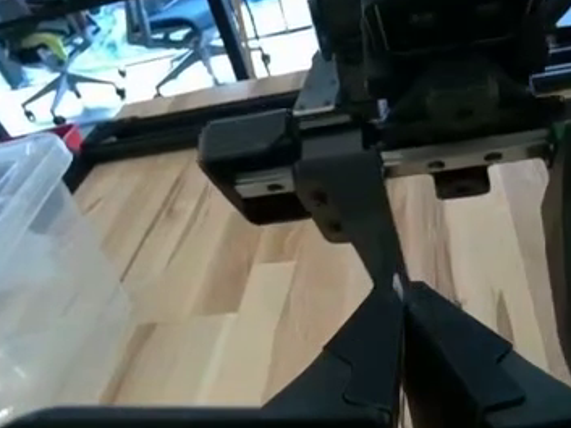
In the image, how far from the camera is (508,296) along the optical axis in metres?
0.346

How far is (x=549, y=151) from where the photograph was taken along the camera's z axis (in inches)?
7.15

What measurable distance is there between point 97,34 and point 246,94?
2938mm

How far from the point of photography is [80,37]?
10.877 feet

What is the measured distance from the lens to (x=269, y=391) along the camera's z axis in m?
0.352

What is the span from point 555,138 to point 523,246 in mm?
226

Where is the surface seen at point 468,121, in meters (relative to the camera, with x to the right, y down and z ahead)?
(0.066, -0.033, 0.184)

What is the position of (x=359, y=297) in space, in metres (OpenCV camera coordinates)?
(0.057, 0.063, 0.390)

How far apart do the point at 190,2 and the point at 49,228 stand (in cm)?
266.9

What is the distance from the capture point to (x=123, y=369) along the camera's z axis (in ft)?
1.350

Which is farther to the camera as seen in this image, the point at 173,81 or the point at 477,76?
the point at 173,81

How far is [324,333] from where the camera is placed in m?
0.375

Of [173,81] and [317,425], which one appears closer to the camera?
[317,425]

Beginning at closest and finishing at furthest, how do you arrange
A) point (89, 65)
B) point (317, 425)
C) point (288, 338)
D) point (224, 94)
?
point (317, 425) < point (288, 338) < point (224, 94) < point (89, 65)

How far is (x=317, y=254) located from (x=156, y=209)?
0.219m

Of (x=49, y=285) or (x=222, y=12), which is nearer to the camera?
(x=49, y=285)

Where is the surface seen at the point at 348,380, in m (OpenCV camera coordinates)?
(0.008, 0.021, 0.066)

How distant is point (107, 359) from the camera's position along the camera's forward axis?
424 mm

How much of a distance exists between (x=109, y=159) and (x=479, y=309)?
53.3 centimetres

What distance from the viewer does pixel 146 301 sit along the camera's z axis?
0.466 metres

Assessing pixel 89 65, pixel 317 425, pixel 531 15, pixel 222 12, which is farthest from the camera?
pixel 89 65

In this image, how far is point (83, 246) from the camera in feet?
1.395
